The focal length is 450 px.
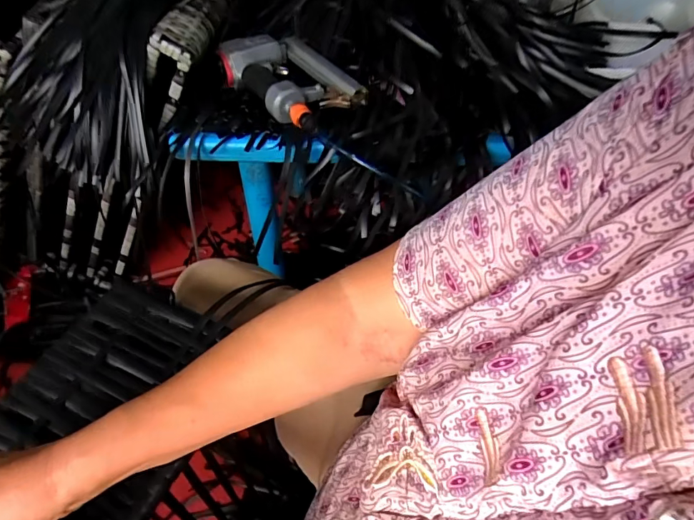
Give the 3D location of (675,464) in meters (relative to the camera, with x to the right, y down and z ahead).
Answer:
(0.109, 0.069, 0.158)

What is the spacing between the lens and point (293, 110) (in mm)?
642

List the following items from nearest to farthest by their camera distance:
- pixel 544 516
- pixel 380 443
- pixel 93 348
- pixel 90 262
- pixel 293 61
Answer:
pixel 544 516, pixel 380 443, pixel 93 348, pixel 293 61, pixel 90 262

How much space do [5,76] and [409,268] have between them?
2.652 feet

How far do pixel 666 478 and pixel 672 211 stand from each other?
0.10 m

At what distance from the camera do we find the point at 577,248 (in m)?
0.21

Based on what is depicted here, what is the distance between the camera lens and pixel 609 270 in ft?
0.67

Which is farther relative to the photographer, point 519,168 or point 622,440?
point 519,168

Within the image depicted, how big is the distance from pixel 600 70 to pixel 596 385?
76.3 centimetres

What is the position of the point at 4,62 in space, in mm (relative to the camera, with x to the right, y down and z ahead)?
(-562, -321, 710)

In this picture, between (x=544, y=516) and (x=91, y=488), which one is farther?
(x=91, y=488)

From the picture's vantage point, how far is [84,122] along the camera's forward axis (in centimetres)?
65.9

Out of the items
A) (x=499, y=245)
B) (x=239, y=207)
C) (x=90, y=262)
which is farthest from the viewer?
(x=239, y=207)

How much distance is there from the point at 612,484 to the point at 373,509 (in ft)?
0.49

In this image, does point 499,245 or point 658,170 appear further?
point 499,245

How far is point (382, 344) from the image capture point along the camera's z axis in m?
0.33

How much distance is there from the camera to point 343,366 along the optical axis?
319 millimetres

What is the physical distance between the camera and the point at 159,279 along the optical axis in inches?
44.56

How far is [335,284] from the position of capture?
0.33 meters

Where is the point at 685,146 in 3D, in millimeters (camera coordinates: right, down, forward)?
(127, -42, 191)

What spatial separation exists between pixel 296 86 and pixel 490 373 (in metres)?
0.57

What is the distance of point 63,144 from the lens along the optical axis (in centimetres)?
66.3

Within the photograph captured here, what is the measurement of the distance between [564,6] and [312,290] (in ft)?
2.56
